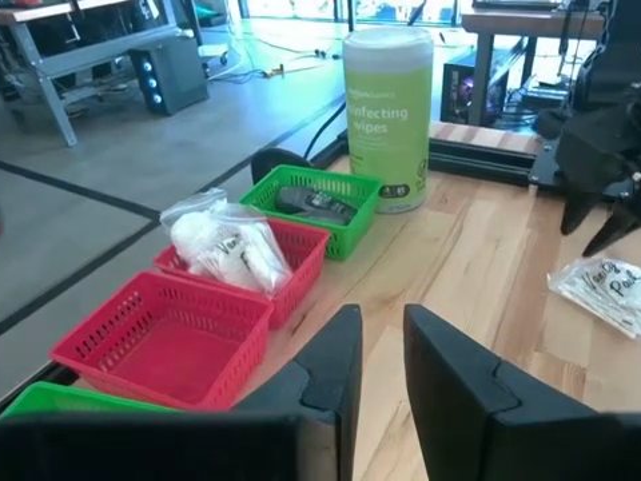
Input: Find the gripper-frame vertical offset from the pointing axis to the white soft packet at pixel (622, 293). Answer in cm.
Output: down: 12.9 cm
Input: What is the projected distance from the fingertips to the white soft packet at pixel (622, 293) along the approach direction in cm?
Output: 27.6 cm
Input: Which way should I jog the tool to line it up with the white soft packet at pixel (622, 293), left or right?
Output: right
